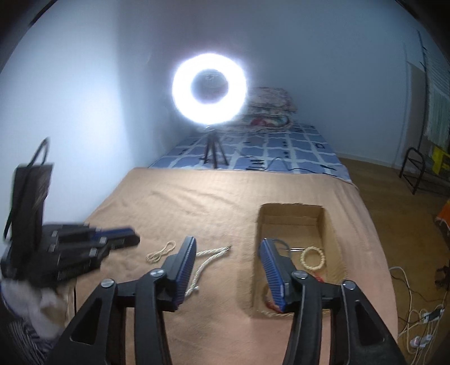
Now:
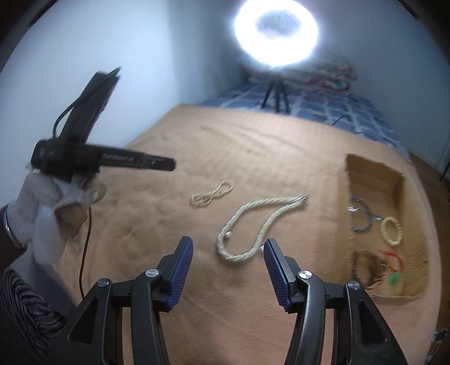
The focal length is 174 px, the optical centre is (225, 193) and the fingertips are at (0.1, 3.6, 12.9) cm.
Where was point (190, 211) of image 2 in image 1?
[147, 266]
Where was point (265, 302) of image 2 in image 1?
[202, 323]
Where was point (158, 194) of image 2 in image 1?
[124, 255]
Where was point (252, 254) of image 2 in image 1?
[190, 293]
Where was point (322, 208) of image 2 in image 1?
[243, 253]
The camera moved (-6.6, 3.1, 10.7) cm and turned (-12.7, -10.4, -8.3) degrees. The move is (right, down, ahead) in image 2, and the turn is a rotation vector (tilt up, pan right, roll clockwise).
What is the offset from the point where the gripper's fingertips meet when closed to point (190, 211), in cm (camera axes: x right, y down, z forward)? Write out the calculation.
Match in image 1: (147, 266)
Lens distortion: too large to triangulate
Depth ~ 27.5 cm
Right of the camera = (x - centre x) * depth / focal length = (190 - 225) * 27.5 / 174 = -5.5 cm
Down from the camera = (y - centre y) * depth / focal length = (211 - 193) * 27.5 / 174 = 2.8 cm
From the fingertips = (right, down, depth) - fingertips = (-5.5, 2.8, 27.5) - (0.1, 3.6, 12.9) = (-5.6, -0.8, 14.6) cm
Would the fingertips close on that exact spot? no
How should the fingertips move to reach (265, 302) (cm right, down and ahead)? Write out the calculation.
Match in image 1: (202, 323)
Lens distortion: too large to triangulate
Depth ~ 17.1 cm
Right of the camera ~ 4.7 cm
Down from the camera ~ 12.7 cm
From the fingertips = (right, down, depth) - fingertips = (4.7, 12.7, 17.1) - (0.1, 3.6, 12.9) = (4.6, 9.1, 4.2) cm
Would the fingertips close on that exact spot? no
